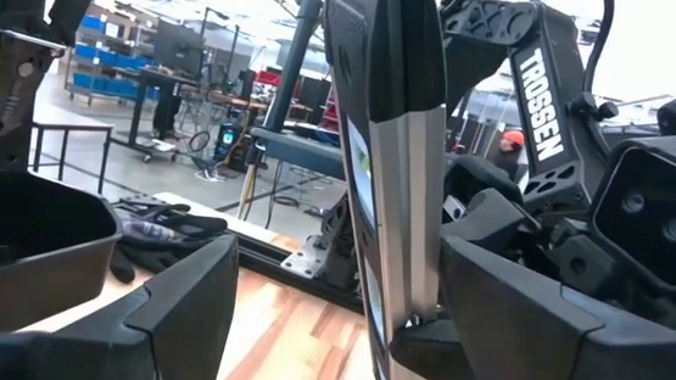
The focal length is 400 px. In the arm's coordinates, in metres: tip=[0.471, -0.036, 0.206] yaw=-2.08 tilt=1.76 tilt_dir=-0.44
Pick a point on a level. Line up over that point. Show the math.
Level: pixel (392, 204)
Where the gripper would land: (339, 251)
Gap right in the image ≈ 0.008 m
Gap up in the image ≈ -0.005 m (measured in the arm's xy plane; from this camera angle, the point appears above the landing spot)
Image right, in the arm's axes = (cos(yaw), sin(yaw)) = (cos(-2.08), sin(-2.08)) = (-0.487, -0.873)
Image up, in the arm's axes = (-sin(yaw), cos(yaw)) = (0.873, -0.487)
Move = gap right · image right + gap up · image up = 0.008 · (-0.487, -0.873) + (-0.005) · (0.873, -0.487) = (-0.008, -0.005) m
New position = tip + move = (0.471, -0.036) + (-0.008, -0.005) = (0.463, -0.041) m
Distance to move = √((-0.008)² + (-0.005)²) = 0.009 m
Lined up before moving (within 0.02 m)? 0.009 < 0.02, so yes
